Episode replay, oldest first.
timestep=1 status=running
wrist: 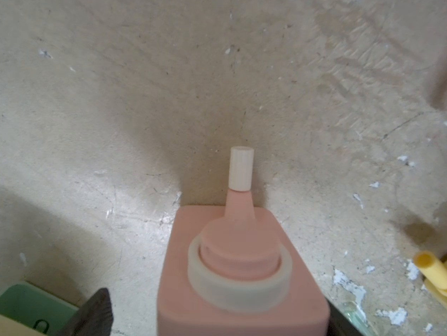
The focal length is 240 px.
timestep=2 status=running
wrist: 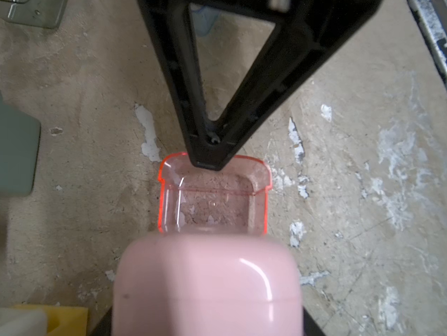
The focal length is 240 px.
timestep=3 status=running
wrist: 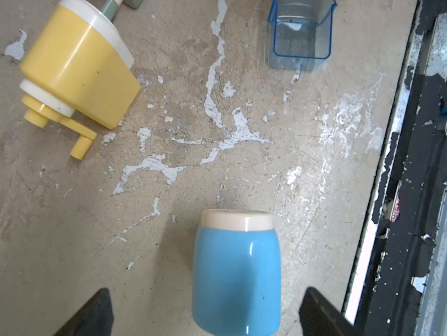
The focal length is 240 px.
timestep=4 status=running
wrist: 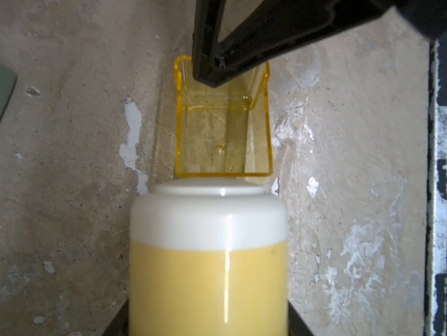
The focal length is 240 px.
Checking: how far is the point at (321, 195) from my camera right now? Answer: 15.1 centimeters.
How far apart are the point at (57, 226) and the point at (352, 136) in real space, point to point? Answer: 18.8 centimeters.
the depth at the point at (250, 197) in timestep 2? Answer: 14.7 centimeters.
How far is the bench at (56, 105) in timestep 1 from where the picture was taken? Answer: 11.9 centimeters.
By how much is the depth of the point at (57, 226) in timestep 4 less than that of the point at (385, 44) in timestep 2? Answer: 2.5 centimeters.
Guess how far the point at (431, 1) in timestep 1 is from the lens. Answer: 12.4 centimeters.
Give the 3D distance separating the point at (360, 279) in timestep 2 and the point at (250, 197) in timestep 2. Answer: 7.2 centimeters.
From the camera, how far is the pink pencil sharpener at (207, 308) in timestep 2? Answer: 6.0 centimeters.
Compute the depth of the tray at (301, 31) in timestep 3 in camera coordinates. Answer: 24.6 centimeters.
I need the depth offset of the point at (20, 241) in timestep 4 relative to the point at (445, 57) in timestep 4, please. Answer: -3.3 centimeters.
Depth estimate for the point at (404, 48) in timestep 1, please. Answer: 12.8 centimeters.
